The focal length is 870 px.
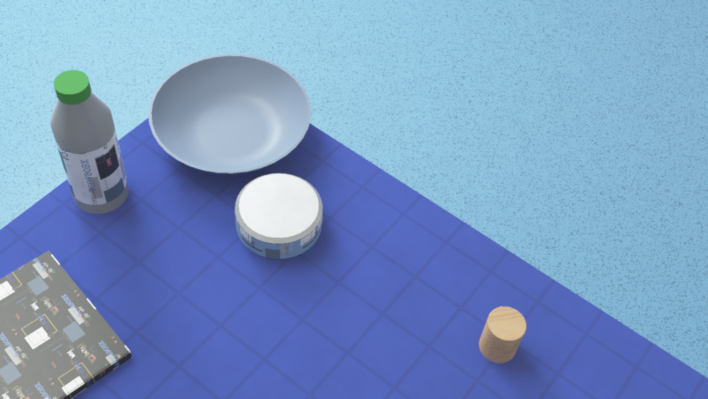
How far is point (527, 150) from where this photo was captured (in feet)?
6.557

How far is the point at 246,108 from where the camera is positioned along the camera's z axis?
3.150ft

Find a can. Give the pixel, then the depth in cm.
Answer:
(278, 216), 83.7 cm

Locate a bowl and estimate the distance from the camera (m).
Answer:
(229, 113), 0.954 m

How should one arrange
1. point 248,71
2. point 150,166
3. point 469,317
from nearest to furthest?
point 469,317, point 150,166, point 248,71

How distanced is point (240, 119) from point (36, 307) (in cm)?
29.6

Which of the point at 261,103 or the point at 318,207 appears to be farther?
the point at 261,103

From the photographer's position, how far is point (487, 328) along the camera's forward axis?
0.775m

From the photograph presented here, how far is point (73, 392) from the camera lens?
29.30 inches

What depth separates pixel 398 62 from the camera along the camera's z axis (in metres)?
2.146

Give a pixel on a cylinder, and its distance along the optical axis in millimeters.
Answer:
(502, 334), 765 millimeters

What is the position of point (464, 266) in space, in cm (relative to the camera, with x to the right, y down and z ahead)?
(10.9, 6.6, 85.8)

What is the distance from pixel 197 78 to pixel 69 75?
0.211 metres

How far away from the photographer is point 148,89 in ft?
6.682

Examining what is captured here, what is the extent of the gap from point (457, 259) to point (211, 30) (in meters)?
1.468

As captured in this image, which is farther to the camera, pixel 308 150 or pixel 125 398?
pixel 308 150

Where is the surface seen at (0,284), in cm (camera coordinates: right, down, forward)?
(-32.4, 7.8, 79.9)

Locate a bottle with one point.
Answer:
(88, 145)

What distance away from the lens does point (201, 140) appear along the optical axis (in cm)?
92.8

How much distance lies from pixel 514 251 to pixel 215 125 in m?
1.026

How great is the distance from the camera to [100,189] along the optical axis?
0.839 m
